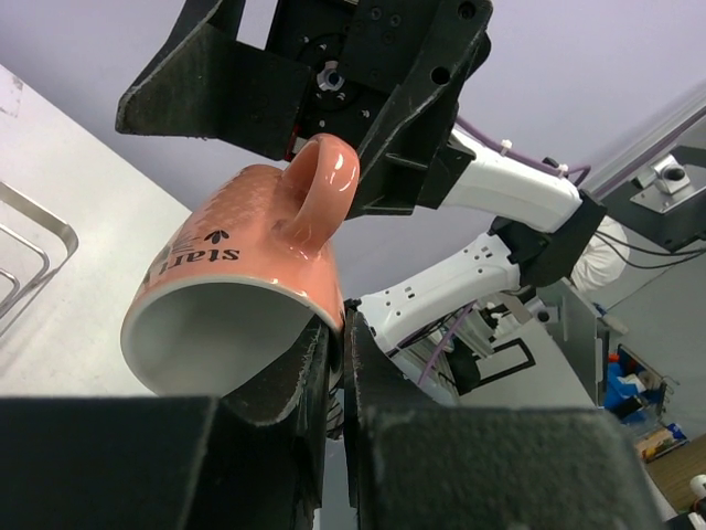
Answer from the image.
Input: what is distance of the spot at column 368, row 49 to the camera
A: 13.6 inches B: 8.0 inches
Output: B
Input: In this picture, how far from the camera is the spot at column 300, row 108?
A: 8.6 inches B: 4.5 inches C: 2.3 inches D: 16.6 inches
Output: A
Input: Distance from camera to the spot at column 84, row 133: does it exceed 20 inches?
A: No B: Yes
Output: B
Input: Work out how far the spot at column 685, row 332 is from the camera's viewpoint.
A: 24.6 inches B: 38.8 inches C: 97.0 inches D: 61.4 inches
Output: C
